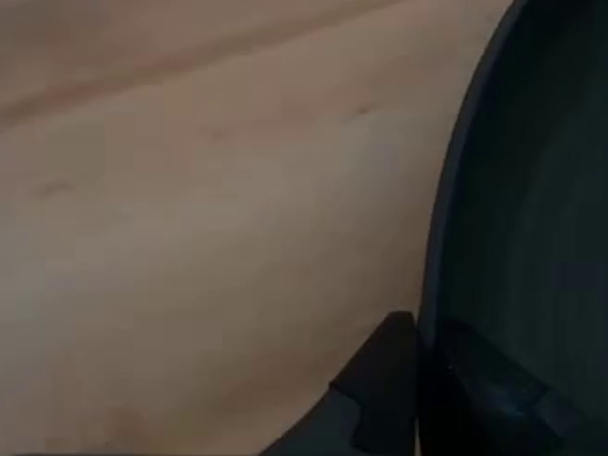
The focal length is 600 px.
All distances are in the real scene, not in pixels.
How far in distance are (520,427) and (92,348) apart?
10.7cm

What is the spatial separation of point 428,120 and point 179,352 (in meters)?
0.088

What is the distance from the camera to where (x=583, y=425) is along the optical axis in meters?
0.063

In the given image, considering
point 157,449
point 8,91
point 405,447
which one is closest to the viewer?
point 405,447

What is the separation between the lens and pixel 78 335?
0.143 metres

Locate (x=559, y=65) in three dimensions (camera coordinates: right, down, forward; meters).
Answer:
(0.059, -0.037, 0.132)

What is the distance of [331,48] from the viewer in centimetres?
16.4

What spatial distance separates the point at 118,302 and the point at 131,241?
0.049ft

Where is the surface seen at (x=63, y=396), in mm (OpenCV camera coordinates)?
(-54, 38, 139)

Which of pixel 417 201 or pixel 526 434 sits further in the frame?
pixel 417 201

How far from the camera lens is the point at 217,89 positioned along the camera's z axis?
0.160m

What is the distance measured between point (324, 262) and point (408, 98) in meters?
0.051

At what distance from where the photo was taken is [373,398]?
0.232 ft

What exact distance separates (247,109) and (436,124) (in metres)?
0.051

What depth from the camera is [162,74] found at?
161mm

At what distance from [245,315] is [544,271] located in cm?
7.1

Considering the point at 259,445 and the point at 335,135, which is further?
the point at 335,135

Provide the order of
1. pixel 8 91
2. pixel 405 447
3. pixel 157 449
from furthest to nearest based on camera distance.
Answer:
pixel 8 91 > pixel 157 449 > pixel 405 447

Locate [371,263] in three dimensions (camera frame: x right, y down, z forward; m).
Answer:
(0.017, 0.009, 0.150)

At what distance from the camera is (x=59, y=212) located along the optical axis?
0.150 meters

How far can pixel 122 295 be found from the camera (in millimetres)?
146

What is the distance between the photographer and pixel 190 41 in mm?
163
